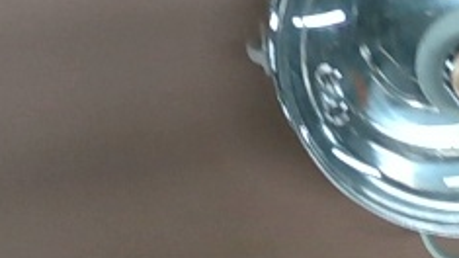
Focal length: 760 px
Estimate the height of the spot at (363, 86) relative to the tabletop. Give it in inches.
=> 2.2 inches
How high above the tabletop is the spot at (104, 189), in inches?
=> 0.0 inches
